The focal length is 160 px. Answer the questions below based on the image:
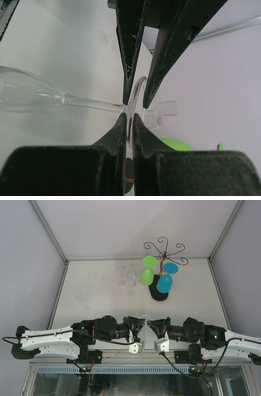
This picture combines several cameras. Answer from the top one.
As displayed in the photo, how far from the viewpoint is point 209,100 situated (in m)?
0.773

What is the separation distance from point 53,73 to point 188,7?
38.9 centimetres

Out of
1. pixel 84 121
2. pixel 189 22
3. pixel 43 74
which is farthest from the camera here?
pixel 84 121

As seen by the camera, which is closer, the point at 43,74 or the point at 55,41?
the point at 43,74

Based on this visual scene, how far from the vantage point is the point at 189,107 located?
0.816 metres

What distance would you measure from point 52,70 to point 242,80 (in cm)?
78.1

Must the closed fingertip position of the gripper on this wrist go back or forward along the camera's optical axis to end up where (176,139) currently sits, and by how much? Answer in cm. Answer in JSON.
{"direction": "forward", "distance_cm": 27.2}

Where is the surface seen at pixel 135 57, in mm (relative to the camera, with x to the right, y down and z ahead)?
(3, -30, 118)

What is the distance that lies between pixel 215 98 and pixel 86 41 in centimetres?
62.9

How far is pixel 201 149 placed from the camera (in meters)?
0.720

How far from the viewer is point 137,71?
0.803 metres

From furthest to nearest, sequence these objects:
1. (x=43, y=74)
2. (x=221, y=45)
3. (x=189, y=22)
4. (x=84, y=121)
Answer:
1. (x=221, y=45)
2. (x=84, y=121)
3. (x=43, y=74)
4. (x=189, y=22)

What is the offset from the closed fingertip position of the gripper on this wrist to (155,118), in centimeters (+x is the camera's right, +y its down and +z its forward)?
(7.3, 4.5, 33.0)

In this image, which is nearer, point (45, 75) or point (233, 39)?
point (45, 75)

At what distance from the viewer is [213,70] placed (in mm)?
813

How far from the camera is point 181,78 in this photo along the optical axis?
0.895m

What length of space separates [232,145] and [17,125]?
75.3 centimetres

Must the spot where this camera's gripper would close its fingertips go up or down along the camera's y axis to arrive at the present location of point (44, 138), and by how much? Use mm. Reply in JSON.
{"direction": "down", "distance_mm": 76}

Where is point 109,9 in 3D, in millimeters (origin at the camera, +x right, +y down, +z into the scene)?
(-92, -369, 662)

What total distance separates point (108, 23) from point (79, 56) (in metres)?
0.241

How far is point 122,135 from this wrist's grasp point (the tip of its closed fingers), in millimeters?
56

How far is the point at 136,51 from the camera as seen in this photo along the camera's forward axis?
0.376 feet

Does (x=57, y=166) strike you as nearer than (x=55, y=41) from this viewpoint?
Yes

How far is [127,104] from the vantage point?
0.159 m

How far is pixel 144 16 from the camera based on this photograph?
0.097 meters

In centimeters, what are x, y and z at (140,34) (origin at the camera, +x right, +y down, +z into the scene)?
(0.6, -4.2, 10.6)

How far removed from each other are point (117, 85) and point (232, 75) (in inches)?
21.88
